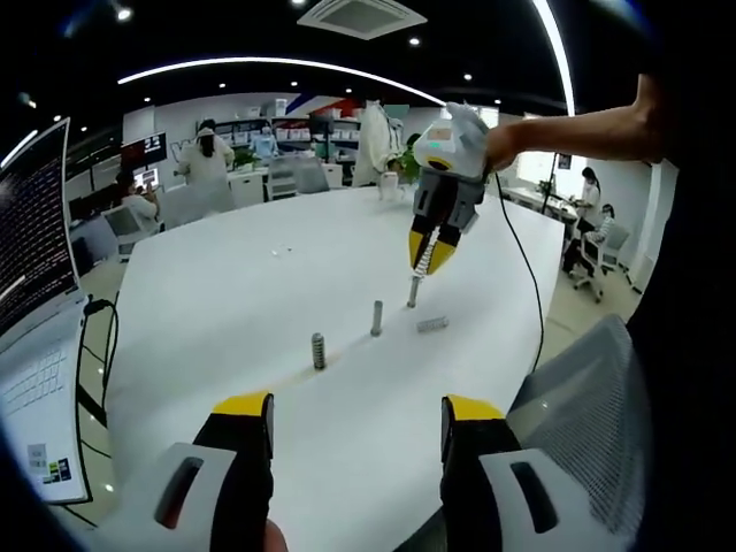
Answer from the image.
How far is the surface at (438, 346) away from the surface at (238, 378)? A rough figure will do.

about 29 centimetres

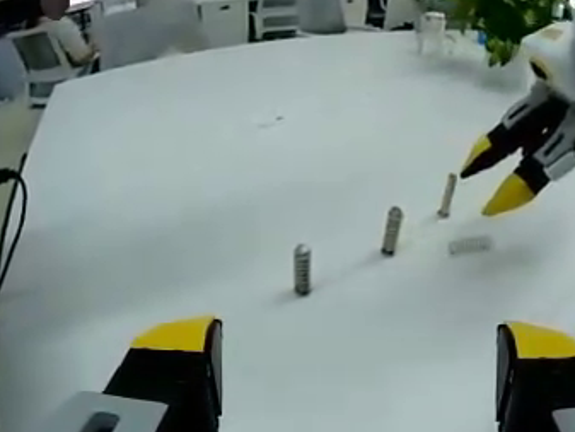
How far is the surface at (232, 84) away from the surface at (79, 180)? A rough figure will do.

about 44 centimetres

